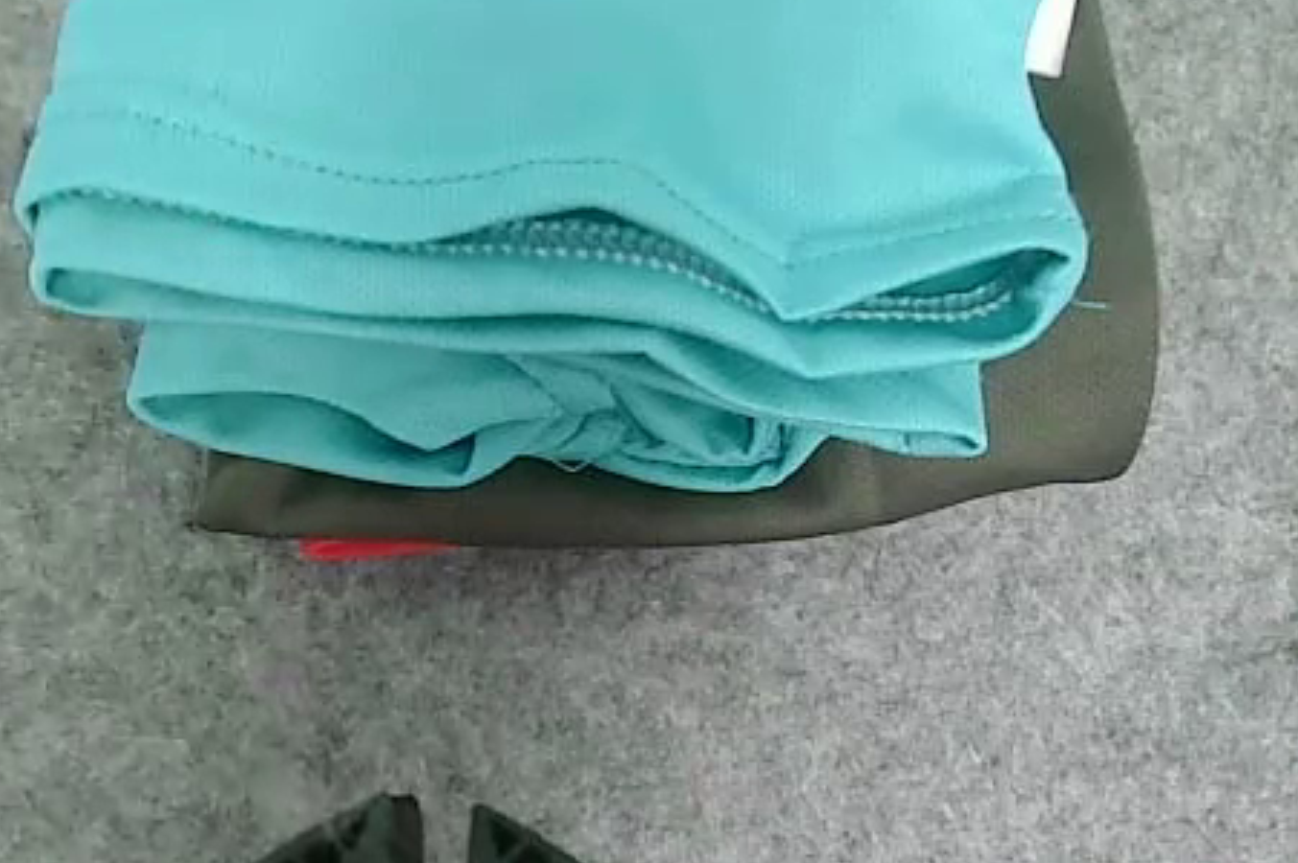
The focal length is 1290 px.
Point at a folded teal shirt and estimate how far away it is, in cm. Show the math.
Position in the image: (542, 104)
Edges: (18, 212), (1077, 212)
Apparent size = 1077 - 18 = 1059 px
Real size ≈ 14.3 cm
Depth = focal length * real size / apparent size = 1290 * 14.3 / 1059 = 17.4 cm
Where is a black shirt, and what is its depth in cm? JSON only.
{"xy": [715, 510], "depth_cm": 21.2}
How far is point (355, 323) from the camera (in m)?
0.175
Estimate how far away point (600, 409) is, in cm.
19.8
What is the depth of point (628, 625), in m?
0.240
